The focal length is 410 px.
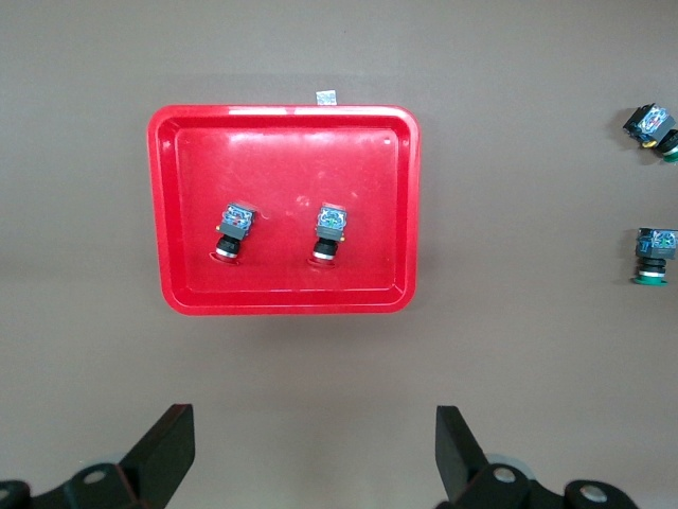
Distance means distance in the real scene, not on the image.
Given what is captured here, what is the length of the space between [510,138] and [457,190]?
95mm

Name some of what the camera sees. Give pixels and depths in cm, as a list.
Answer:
- red tray (170, 296): 53.3 cm

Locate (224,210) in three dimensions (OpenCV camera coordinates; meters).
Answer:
(-0.155, -0.064, 0.538)

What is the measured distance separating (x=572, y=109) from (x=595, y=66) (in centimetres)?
5.8

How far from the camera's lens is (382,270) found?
565mm

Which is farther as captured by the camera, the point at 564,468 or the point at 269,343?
the point at 564,468

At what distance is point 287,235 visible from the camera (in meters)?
0.549

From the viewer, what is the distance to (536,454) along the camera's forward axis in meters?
0.636

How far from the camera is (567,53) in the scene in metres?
0.517

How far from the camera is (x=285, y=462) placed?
0.621 meters

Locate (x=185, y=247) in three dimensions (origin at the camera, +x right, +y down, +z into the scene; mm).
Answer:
(-208, -15, 546)

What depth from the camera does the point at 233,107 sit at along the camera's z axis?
1.599 feet

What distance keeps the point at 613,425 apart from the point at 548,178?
0.403 meters

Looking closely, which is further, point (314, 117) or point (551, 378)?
point (551, 378)

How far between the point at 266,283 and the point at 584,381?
494 mm

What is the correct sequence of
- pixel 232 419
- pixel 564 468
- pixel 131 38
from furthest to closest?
pixel 564 468 > pixel 232 419 > pixel 131 38

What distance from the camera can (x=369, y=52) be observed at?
1.662ft

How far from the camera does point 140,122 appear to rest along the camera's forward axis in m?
0.512
